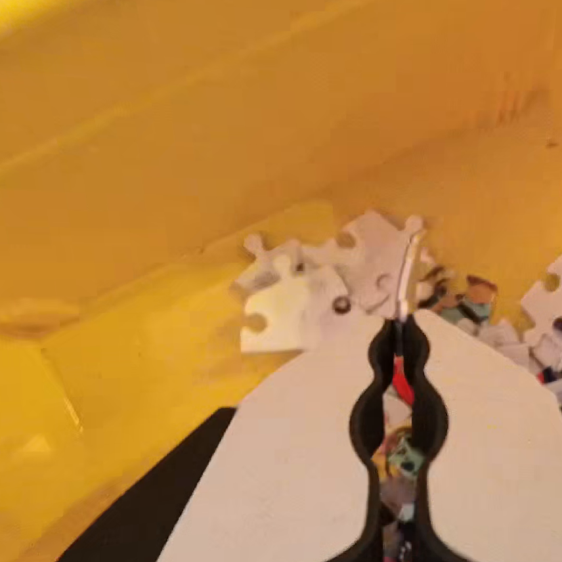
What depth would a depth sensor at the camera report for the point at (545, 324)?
14.9 centimetres
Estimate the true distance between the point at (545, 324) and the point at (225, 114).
10.6 centimetres
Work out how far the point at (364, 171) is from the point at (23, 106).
9.6 centimetres
